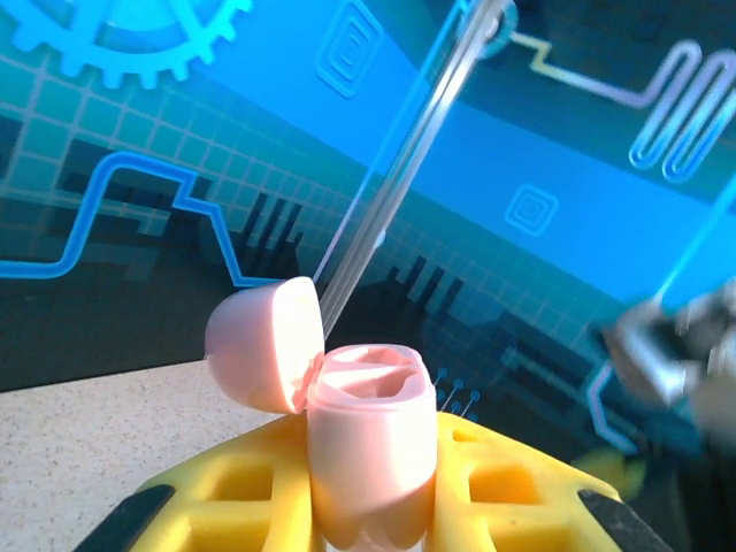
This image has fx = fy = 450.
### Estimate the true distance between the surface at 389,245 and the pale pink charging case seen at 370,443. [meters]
0.866

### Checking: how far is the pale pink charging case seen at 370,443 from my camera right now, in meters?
0.060

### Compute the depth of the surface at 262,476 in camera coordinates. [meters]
0.069

